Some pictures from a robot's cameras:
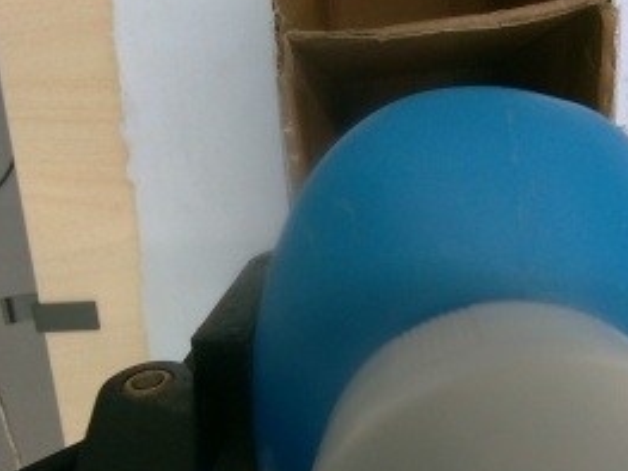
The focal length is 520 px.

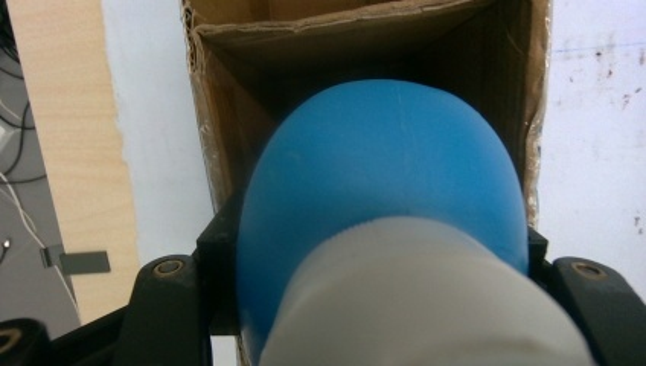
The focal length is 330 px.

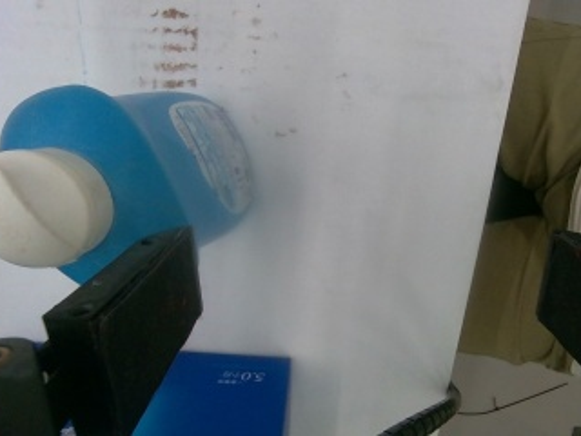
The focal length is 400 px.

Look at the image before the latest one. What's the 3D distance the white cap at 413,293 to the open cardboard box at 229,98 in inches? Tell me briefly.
Just about 3.7 in.
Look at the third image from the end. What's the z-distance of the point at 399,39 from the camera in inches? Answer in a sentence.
The camera is 6.2 in from the point at 399,39.
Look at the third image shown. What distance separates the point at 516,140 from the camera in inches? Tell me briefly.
Estimated at 15.6 in.
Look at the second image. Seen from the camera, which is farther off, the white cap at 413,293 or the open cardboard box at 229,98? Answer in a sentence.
It's the open cardboard box.
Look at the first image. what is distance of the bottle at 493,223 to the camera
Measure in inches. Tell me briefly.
Approximately 3.1 in.
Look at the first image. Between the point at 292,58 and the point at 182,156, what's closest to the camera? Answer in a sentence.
The point at 292,58 is the nearer one.
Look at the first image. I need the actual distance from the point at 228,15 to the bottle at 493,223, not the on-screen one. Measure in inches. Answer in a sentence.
That's roughly 11.6 in.
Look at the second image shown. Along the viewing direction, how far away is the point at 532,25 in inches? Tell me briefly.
Roughly 3.6 in.
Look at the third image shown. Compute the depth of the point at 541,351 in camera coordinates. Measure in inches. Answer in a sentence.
It's about 16.6 in away.
